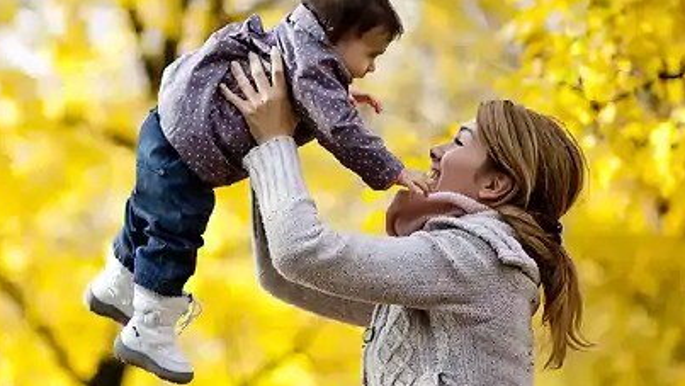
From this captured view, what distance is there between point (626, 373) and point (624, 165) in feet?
24.8

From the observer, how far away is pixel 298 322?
13.8 metres

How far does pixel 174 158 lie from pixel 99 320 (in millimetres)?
8359

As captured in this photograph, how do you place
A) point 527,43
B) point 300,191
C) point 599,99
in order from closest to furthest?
point 300,191
point 599,99
point 527,43

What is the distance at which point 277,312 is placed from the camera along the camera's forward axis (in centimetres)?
1374

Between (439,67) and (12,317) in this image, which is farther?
(439,67)

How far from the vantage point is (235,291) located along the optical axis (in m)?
13.4

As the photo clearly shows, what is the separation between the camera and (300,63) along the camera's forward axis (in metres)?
5.09

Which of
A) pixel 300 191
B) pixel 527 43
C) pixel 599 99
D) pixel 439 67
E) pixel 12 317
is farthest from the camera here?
pixel 439 67

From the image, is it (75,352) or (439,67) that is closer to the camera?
(75,352)

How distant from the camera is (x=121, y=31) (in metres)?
13.6

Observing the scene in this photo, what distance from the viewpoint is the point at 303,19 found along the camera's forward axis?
5.20 meters

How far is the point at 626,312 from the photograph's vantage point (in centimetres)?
1616

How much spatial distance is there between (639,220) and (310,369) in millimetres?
1907

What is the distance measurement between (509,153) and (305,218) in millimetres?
502

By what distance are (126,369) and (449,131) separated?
4375 millimetres

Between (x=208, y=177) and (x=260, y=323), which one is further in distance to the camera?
(x=260, y=323)

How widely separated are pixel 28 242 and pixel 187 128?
7682 millimetres

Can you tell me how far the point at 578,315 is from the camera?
5.35 m

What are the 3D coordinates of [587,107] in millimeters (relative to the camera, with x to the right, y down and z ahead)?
(768, -267, 9439)

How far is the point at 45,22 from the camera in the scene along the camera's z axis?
13067mm

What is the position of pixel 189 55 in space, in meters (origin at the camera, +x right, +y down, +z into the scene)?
(-0.27, -0.24, 5.32)

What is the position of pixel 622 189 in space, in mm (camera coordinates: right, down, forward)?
(1153, -14, 12360)
